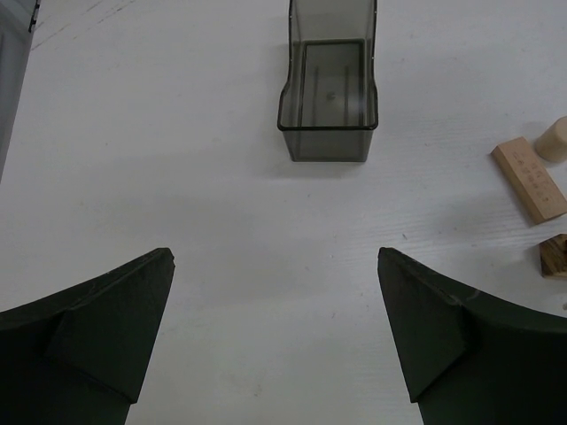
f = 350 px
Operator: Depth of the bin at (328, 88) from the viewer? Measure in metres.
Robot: Approx. 0.360 m.
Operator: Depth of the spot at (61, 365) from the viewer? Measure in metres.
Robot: Approx. 0.078 m.
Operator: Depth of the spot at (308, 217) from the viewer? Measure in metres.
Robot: Approx. 0.319 m.
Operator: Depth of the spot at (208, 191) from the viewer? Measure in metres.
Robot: Approx. 0.340 m.
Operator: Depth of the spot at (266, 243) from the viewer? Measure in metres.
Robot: Approx. 0.316 m.
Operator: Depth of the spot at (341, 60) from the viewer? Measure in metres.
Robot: Approx. 0.369 m.
